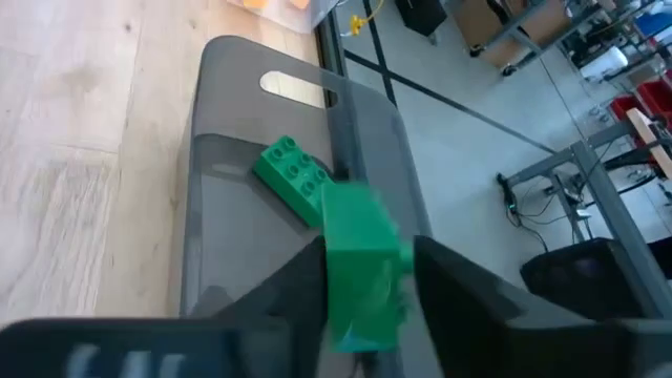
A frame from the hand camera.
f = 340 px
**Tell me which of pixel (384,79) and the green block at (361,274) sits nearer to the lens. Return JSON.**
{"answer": "green block at (361,274)"}

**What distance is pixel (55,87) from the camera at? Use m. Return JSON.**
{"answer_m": 0.193}

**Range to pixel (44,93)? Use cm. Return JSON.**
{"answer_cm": 18.9}

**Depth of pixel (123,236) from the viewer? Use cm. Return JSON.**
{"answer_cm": 18.0}

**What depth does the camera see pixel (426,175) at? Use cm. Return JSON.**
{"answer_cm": 185.8}

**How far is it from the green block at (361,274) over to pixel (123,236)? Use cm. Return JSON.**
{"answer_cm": 15.1}

